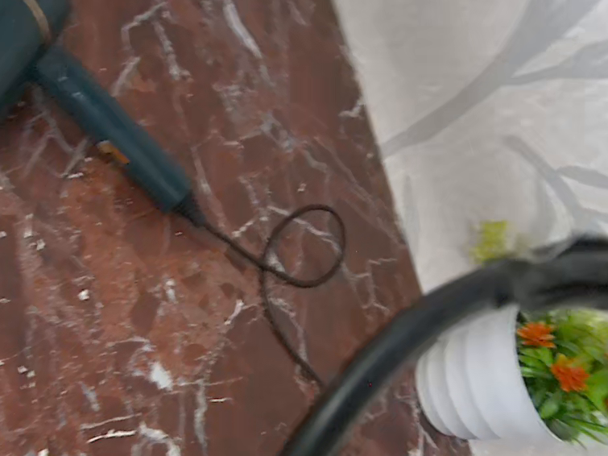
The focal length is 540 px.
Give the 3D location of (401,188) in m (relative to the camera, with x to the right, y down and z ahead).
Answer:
(0.114, -0.041, 0.715)

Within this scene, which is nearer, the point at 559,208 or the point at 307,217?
the point at 307,217

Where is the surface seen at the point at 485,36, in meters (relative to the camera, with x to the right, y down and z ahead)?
(0.189, -0.187, 0.659)

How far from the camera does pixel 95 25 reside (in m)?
0.454

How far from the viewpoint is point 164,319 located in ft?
1.294

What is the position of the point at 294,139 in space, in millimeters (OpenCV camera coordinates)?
(-15, -82, 587)

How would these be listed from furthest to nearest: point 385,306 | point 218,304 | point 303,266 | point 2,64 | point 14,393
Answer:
point 385,306, point 303,266, point 218,304, point 2,64, point 14,393

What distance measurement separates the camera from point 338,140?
644 millimetres

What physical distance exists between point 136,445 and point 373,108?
527mm

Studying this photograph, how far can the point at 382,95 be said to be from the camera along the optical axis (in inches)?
29.03

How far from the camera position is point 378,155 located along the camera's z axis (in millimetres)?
691

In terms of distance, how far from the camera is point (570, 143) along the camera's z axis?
23.68 inches

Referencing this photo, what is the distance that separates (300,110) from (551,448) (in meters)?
0.426

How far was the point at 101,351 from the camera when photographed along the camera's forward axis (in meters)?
0.348

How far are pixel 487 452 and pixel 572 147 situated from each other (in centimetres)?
31.0

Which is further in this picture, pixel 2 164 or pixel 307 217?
pixel 307 217

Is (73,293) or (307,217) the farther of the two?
(307,217)

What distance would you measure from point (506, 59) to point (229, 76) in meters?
0.299

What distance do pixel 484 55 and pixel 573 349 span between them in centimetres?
31.7

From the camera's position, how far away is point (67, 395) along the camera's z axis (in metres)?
0.321

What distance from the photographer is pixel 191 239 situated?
1.446ft

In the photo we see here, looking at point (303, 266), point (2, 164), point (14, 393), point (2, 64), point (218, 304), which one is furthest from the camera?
point (303, 266)

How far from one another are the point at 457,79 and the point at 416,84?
0.051 meters
